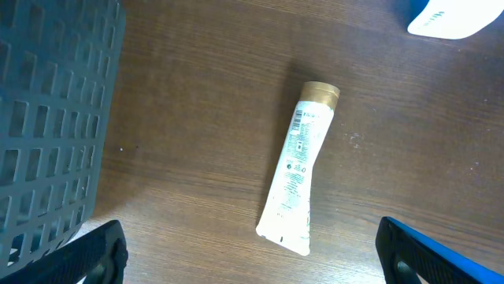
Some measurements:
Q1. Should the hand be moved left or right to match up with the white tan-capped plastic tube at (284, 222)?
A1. right

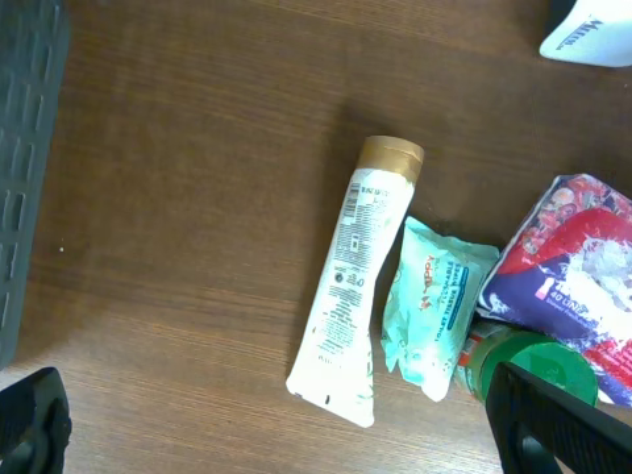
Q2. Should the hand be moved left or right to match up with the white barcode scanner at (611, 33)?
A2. right

